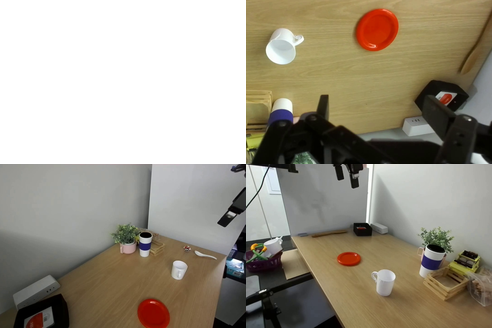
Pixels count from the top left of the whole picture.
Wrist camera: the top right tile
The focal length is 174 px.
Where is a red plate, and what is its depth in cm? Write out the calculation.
Location: (377, 29)
Edge pixels: (360, 46), (393, 13)
Size in the image = sqrt((393 - 360)**2 + (46 - 13)**2) = 47 px
Actual size ~ 13.4 cm
Distance = focal length * actual size / size in the image = 174 * 13.4 / 47 = 49.6 cm
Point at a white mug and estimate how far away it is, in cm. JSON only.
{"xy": [281, 44], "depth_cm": 44.3}
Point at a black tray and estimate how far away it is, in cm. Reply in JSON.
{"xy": [439, 86], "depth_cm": 71.1}
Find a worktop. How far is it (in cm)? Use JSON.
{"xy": [335, 74], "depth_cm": 61.5}
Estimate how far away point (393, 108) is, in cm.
79.5
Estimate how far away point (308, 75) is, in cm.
59.5
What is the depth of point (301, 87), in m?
0.622
